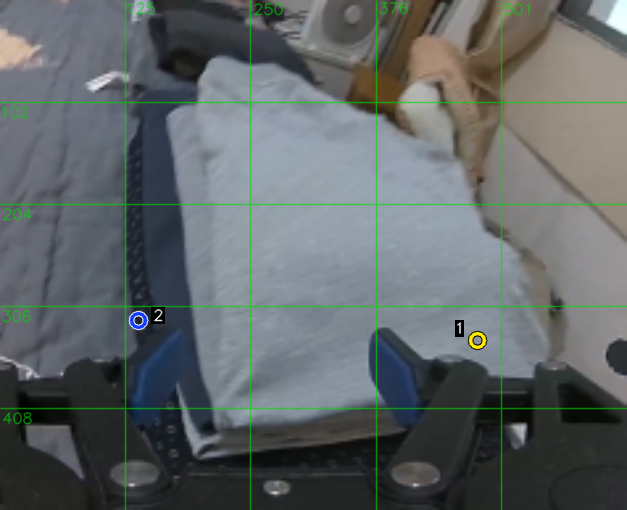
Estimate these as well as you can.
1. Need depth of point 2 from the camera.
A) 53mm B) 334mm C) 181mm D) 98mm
B
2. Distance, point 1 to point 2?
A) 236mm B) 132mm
A
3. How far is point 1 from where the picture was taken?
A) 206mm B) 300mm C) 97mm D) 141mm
B
